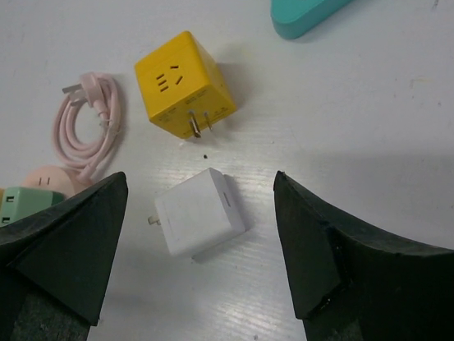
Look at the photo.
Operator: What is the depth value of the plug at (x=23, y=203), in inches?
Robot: ~10.9 inches
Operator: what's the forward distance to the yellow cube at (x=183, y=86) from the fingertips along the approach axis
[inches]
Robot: ~4.3 inches
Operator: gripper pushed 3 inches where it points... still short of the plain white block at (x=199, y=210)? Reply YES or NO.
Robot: NO
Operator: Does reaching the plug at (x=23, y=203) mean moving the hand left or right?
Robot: left
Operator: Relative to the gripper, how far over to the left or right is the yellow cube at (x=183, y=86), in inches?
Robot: 0.6 inches to the left
